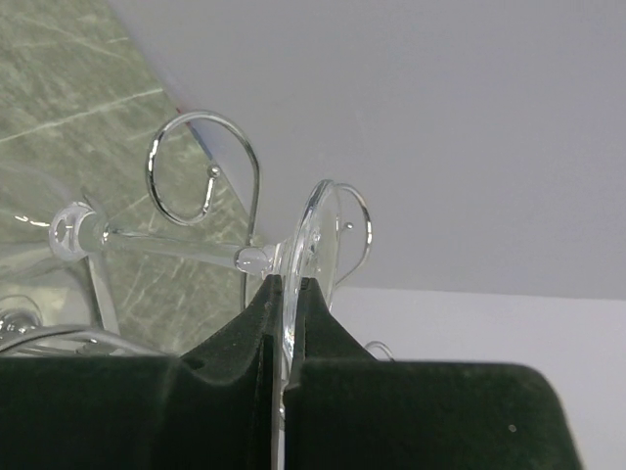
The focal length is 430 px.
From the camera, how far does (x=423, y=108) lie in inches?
16.66

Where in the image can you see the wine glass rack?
(254, 176)

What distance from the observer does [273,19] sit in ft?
1.389

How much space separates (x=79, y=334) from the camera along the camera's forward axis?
16.99 inches

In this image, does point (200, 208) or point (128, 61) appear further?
point (200, 208)

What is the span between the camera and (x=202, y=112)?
545 millimetres

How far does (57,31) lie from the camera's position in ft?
1.433

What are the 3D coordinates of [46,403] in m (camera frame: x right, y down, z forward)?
(-0.020, 0.013, 0.031)

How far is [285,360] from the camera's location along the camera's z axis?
0.081 meters

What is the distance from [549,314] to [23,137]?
601mm

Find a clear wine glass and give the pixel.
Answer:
[318, 236]

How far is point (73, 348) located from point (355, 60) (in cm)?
40.5

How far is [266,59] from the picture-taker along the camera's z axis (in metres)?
0.459

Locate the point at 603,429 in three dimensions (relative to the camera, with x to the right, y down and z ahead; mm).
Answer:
(271, 181, 395)

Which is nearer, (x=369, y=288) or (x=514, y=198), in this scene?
(x=514, y=198)

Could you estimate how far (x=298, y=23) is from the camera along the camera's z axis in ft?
1.360

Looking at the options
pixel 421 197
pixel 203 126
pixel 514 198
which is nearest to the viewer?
pixel 514 198

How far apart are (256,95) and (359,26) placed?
6.16 inches

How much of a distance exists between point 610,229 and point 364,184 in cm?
26.4
